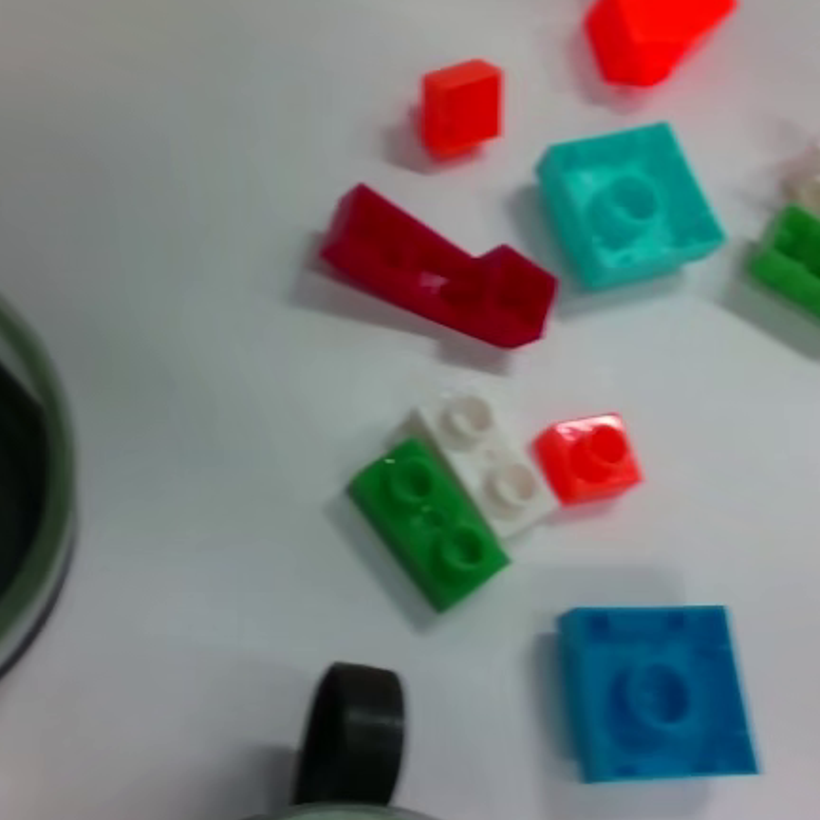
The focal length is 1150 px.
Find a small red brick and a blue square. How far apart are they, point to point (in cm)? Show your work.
Small red brick: pixel (591, 458), depth: about 23.4 cm
Blue square: pixel (653, 689), depth: about 21.8 cm
Offset in the image plane: about 4.4 cm
Depth offset = 23.4 - 21.8 = 1.6 cm
Distance = sqrt(offset in the image plane^2 + depth offset^2) = sqrt(4.4^2 + 1.6^2) = 4.7 cm
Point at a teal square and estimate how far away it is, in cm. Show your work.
Location: (629, 200)
Edge pixels: (591, 140), (658, 275)
Size in the image = sqrt((658 - 591)^2 + (275 - 140)^2) = 151 px
True size: about 3.3 cm
Depth = focal length * true size / size in the image = 1150 * 3.3 / 151 = 25.1 cm
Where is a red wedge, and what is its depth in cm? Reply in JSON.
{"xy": [653, 21], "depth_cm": 26.8}
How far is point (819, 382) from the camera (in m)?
0.261
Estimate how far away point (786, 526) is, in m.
0.247
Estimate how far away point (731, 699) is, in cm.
21.9
